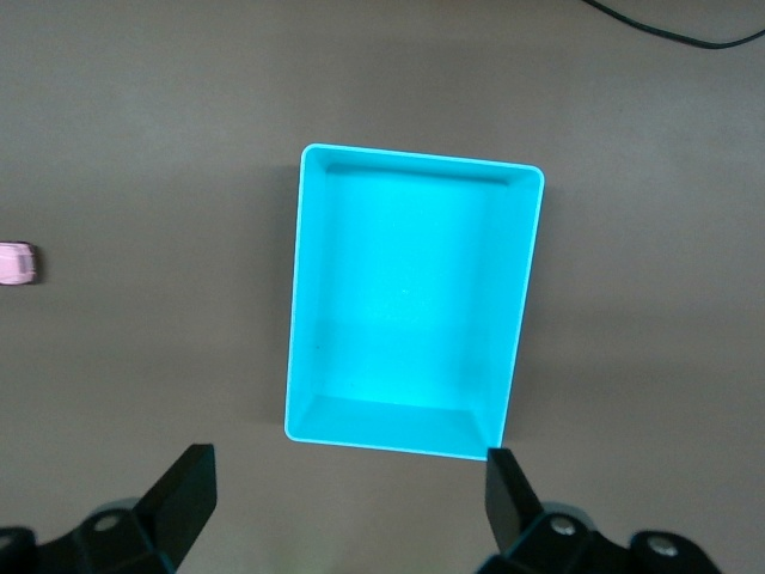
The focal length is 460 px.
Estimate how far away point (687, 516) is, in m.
0.619
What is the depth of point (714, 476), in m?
0.607
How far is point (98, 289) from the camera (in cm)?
58.7
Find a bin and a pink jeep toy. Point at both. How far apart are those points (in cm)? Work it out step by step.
Bin: at (412, 300), depth ≈ 57.5 cm
Pink jeep toy: at (17, 264), depth ≈ 56.5 cm
Offset across the image ≈ 49.1 cm
Depth offset = 57.5 - 56.5 = 1.0 cm
Distance = sqrt(offset across the image^2 + depth offset^2) = sqrt(49.1^2 + 1.0^2) = 49.1 cm
